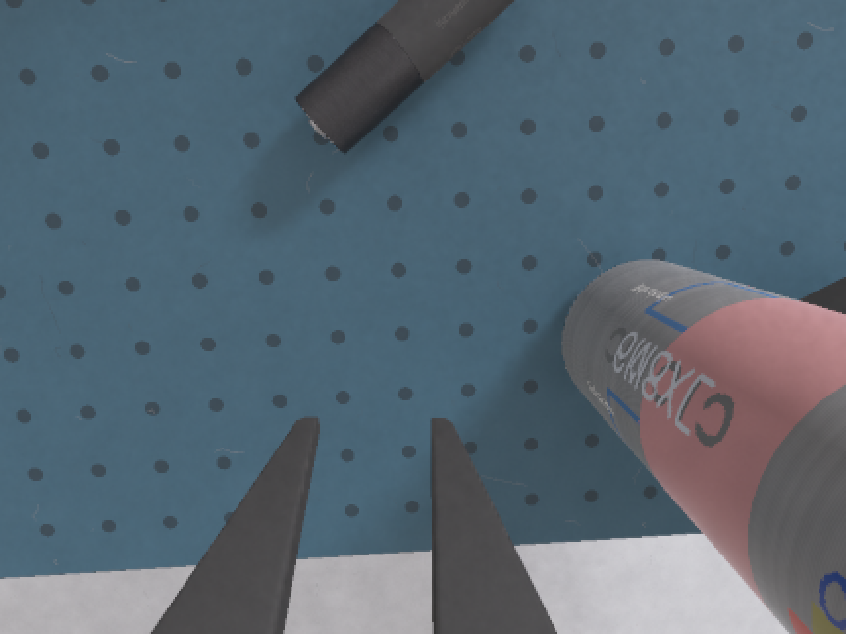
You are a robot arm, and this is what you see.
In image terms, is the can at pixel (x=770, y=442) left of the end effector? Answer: No
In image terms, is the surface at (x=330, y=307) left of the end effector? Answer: Yes
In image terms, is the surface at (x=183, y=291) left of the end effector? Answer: Yes
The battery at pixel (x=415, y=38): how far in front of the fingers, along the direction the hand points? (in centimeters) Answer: 8.7 centimeters
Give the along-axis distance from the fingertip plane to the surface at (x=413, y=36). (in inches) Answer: 3.4 inches
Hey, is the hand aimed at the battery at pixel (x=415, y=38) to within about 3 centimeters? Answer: No
